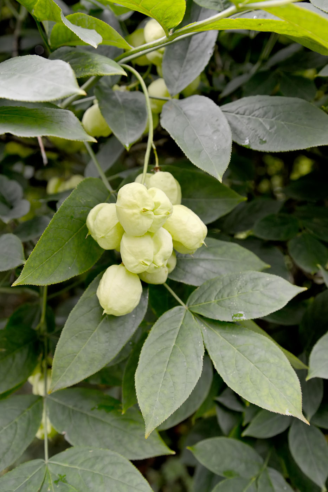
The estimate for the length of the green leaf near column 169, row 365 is 0.074 m.
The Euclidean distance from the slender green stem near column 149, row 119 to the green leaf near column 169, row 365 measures 0.146 m.
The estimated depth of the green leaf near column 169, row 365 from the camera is 0.281 m.
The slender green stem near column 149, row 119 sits 0.311 m from the camera.
